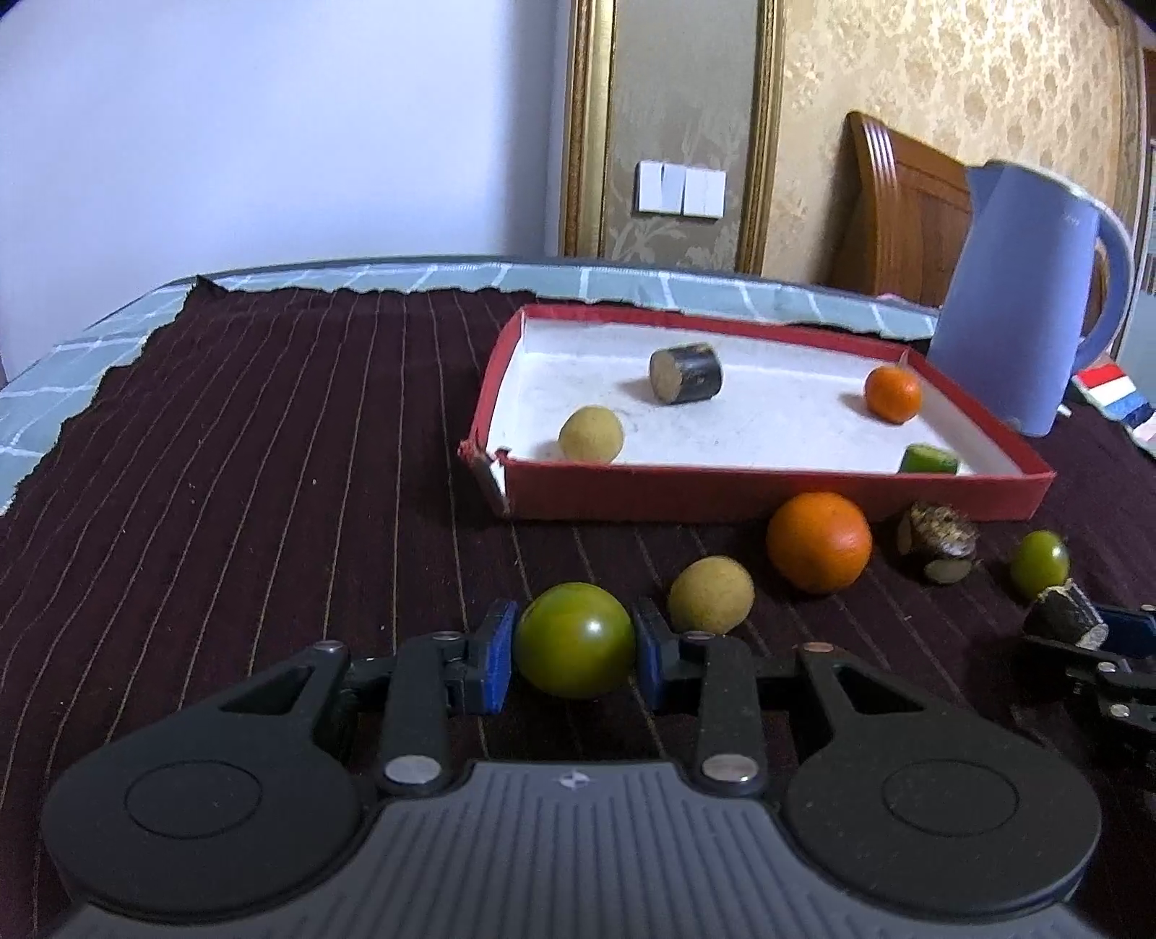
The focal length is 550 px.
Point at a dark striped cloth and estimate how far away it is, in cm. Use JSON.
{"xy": [254, 490], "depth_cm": 23.0}
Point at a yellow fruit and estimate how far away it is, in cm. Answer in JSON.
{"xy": [712, 594], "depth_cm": 17.0}
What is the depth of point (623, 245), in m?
0.878
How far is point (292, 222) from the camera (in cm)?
78.0
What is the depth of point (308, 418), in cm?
28.8
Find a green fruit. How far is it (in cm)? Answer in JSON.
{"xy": [576, 633], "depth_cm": 12.9}
